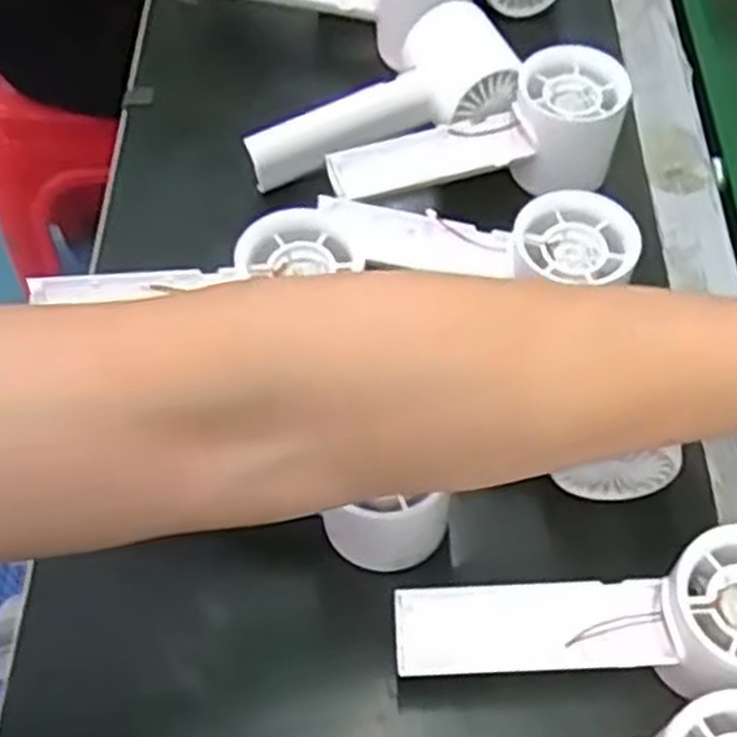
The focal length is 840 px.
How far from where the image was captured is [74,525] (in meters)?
0.22

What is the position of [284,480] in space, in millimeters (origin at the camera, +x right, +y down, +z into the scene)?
(-24, 32, 240)

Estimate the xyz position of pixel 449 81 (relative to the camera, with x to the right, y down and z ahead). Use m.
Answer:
(0.044, -0.150, 0.478)

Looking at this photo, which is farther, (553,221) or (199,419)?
(553,221)

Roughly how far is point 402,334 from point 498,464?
6.0cm

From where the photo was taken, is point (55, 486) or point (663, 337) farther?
point (663, 337)

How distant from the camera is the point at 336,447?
0.789 ft

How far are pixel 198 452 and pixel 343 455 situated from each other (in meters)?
0.04

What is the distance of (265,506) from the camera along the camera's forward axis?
24.3 centimetres

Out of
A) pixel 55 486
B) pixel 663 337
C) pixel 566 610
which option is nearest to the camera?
pixel 55 486

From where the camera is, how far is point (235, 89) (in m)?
0.54

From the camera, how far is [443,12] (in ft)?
1.61

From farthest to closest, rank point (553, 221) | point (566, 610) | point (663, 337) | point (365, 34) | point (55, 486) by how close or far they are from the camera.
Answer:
point (365, 34), point (553, 221), point (566, 610), point (663, 337), point (55, 486)

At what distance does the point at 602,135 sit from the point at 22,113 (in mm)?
736

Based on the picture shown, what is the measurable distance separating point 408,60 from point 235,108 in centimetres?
11.2

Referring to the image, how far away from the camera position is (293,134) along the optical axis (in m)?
0.48

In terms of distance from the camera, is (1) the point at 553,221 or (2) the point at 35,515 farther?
(1) the point at 553,221

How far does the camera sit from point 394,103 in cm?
48.0

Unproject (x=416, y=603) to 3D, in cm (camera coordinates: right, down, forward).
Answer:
(1.9, 9.3, 32.1)

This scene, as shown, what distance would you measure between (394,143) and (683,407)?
264 millimetres

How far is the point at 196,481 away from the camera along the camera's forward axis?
0.751ft

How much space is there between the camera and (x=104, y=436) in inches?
8.26

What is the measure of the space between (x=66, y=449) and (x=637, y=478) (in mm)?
243
